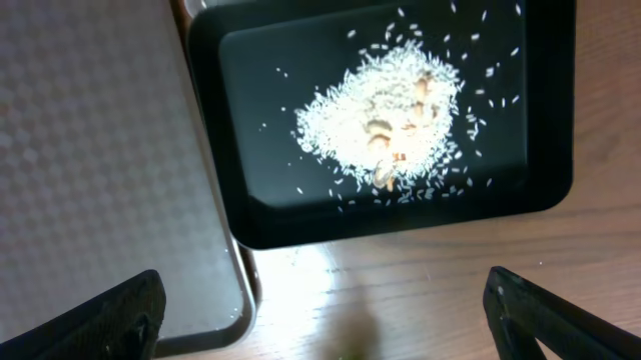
estimated depth of the black tray at pixel 250,171 = 29 cm
the point at 43,196 z-depth = 30 cm
the point at 229,215 depth from viewpoint = 27 cm
range to the point at 182,109 = 28 cm
spatial distance the black tray at pixel 250,171 to the point at 233,122 = 5 cm
depth at the point at 396,246 = 31 cm
